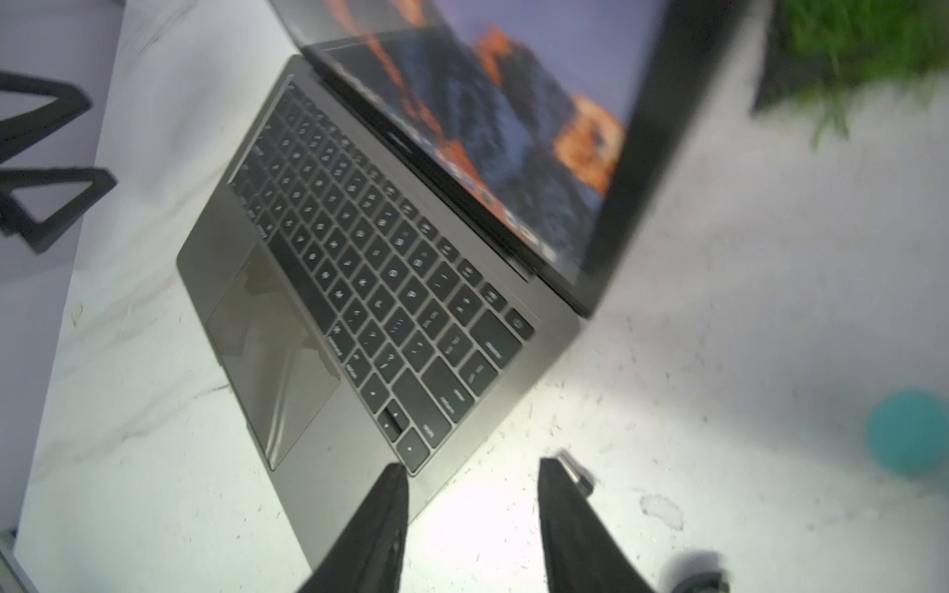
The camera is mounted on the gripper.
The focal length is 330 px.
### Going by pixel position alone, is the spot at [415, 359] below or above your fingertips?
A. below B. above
B.

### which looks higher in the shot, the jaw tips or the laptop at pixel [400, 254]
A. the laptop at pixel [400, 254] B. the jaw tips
A.

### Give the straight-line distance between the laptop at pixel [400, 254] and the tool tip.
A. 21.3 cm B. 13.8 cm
B.

